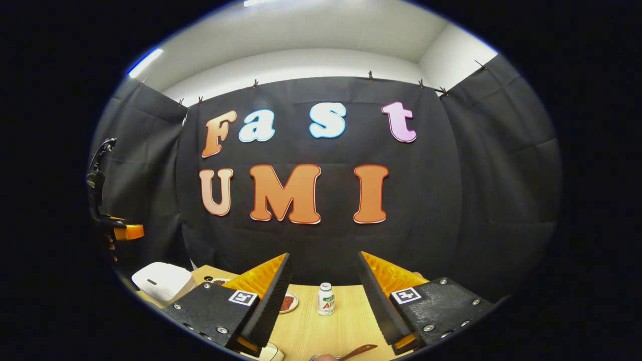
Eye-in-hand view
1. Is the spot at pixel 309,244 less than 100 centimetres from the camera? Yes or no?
Yes
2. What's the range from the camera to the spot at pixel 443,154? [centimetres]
70.5
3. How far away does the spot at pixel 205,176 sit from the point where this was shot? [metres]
0.832
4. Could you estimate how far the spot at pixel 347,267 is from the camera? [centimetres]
71.7
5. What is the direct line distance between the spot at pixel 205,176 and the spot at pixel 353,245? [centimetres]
99.0
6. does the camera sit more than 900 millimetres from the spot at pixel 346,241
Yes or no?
No
